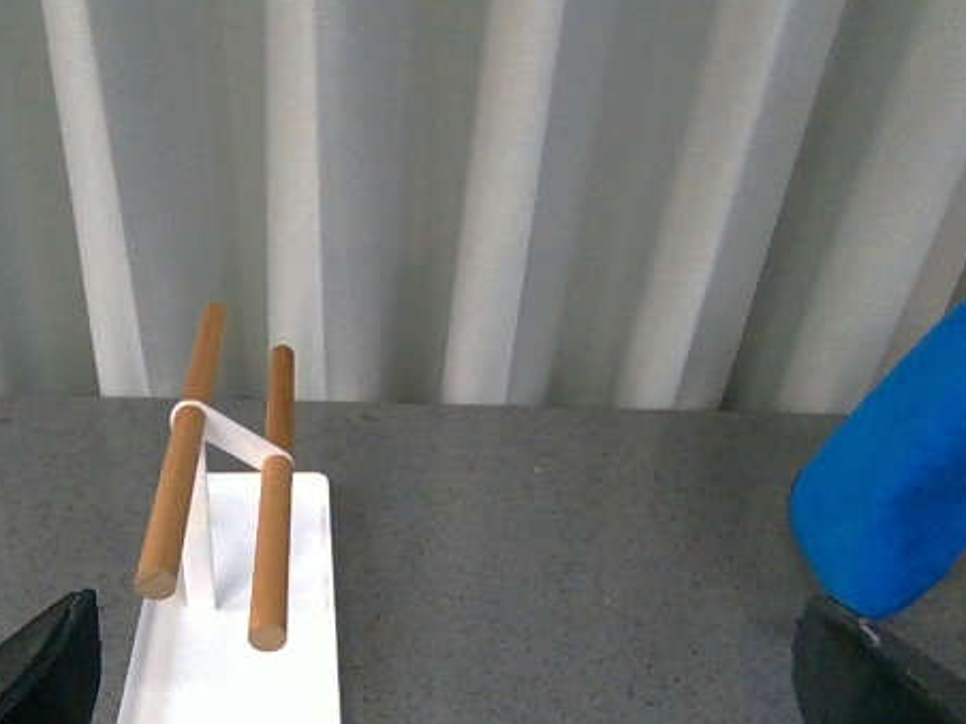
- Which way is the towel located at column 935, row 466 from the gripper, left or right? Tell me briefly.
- Right, judging by the image.
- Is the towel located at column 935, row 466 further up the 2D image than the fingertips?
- Yes.
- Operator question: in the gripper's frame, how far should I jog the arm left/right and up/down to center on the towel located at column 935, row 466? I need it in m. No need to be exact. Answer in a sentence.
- Go 0.26 m to the right and 0.14 m down.
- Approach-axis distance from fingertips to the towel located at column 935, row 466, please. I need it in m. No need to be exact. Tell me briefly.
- Looks like 0.26 m.
